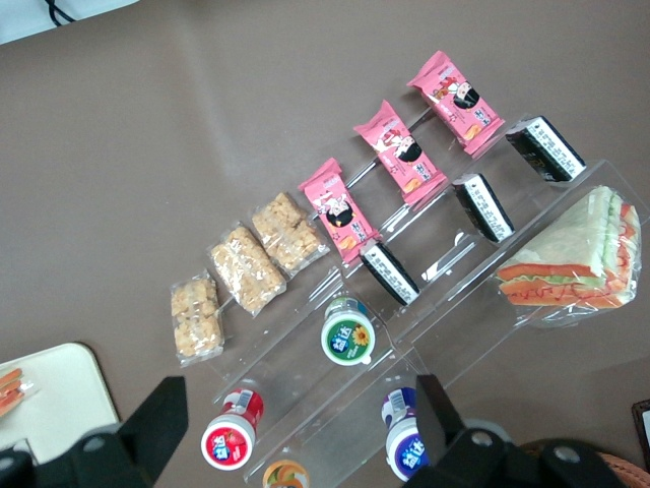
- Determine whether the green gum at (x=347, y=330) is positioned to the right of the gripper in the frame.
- yep
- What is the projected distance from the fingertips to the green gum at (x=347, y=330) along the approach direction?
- 23.8 cm
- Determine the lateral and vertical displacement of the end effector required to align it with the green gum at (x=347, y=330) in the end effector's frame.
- right: 2.7 cm, down: 6.5 cm
